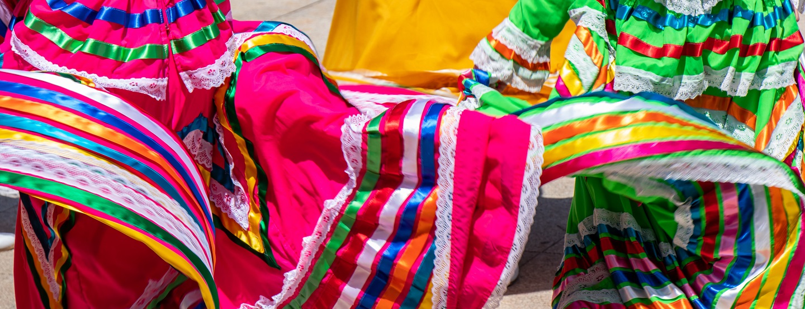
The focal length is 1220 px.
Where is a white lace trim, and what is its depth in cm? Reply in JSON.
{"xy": [704, 80], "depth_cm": 320.7}
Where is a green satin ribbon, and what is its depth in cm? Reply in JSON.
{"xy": [121, 50], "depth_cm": 303.2}
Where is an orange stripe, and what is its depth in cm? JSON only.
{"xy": [609, 124], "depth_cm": 280.9}
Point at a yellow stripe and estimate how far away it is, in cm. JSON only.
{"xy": [625, 140], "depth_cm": 277.3}
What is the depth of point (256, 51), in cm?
334.4
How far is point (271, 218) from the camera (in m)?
3.358
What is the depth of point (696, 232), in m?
3.027
